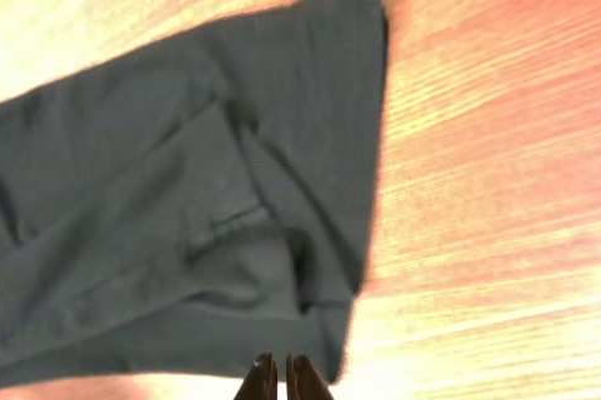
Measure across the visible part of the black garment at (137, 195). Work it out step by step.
Actual size ≈ 25.5 cm
Endpoints: (126, 55), (152, 370)
Size in the image = √((152 − 126)² + (370 − 55)²) = 316 px
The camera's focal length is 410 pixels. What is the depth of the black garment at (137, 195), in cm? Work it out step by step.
Depth = focal length × actual size / size in the image = 410 × 25.5 / 316 = 33.1 cm
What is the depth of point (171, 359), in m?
0.321
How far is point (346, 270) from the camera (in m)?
0.269
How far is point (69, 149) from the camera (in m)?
0.349
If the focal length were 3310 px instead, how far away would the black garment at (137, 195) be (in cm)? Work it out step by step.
Depth = focal length × actual size / size in the image = 3310 × 25.5 / 316 = 267.1 cm
